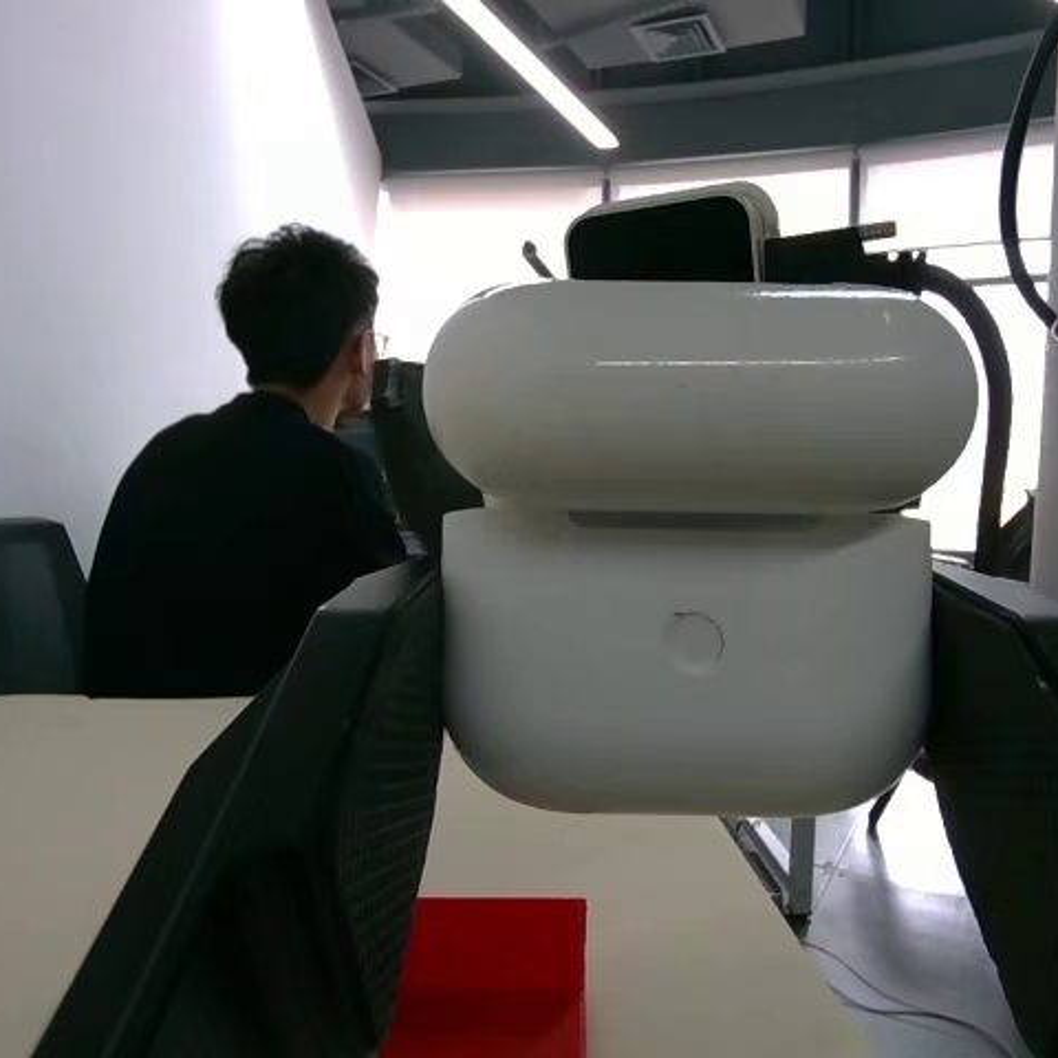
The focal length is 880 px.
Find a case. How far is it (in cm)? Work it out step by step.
Position in the image: (688, 642)
Edge pixels: (692, 811), (703, 285)
Apparent size = √((703 − 692)² + (811 − 285)²) = 526 px
Actual size ≈ 5.2 cm
Depth = focal length × actual size / apparent size = 880 × 5.2 / 526 = 8.7 cm
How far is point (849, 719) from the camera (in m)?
0.085
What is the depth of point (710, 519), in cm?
8.7
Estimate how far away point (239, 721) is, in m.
0.068
